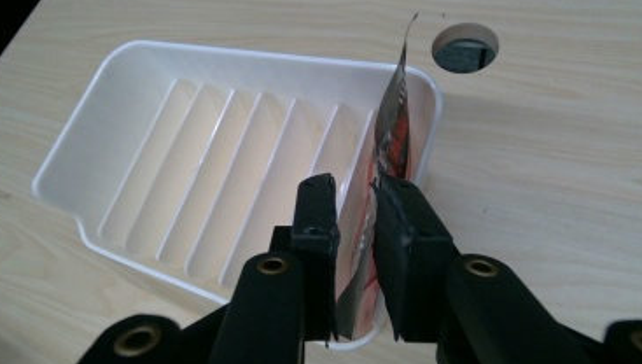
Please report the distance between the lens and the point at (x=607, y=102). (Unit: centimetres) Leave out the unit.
25.1

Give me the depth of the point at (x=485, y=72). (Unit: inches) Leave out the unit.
11.2

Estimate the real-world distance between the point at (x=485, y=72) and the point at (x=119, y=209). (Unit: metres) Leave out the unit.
0.277

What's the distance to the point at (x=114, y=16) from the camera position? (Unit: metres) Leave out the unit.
0.442

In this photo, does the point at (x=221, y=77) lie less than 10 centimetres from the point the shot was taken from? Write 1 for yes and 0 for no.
0

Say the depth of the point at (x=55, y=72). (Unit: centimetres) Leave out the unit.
43.3

